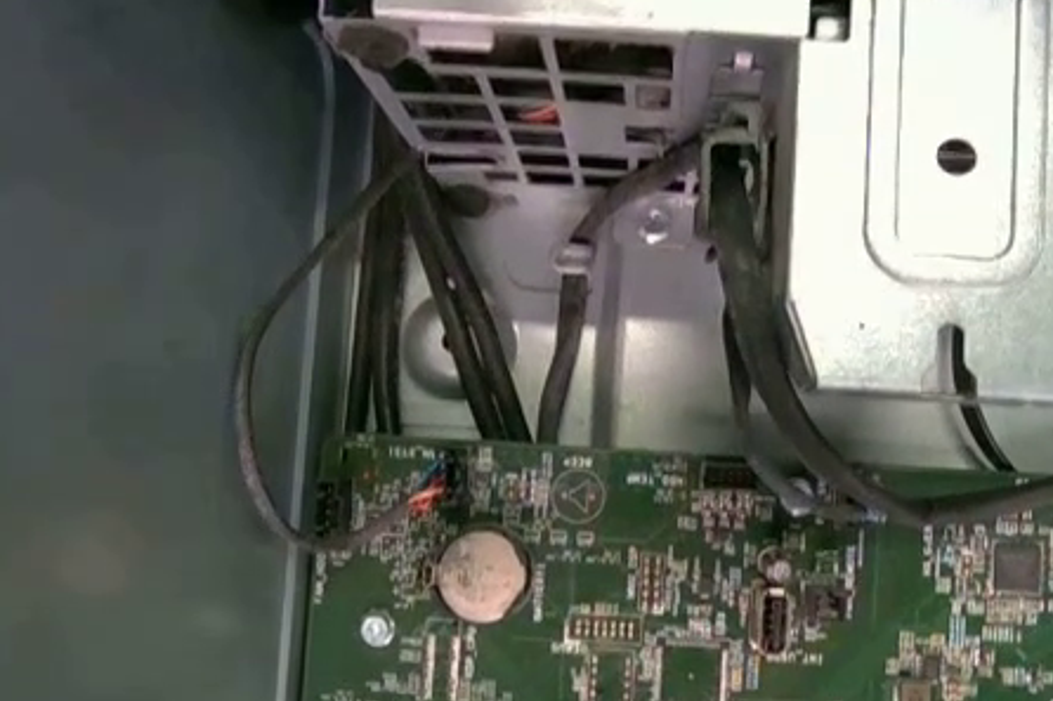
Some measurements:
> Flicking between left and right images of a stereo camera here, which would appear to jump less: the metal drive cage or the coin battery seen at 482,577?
the coin battery
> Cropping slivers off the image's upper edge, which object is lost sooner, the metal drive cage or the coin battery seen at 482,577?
the metal drive cage
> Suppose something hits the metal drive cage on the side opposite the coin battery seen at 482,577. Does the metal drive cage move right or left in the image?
left
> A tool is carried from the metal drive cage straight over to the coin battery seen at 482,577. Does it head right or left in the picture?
left
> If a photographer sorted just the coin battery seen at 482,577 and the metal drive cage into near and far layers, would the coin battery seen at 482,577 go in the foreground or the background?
the background
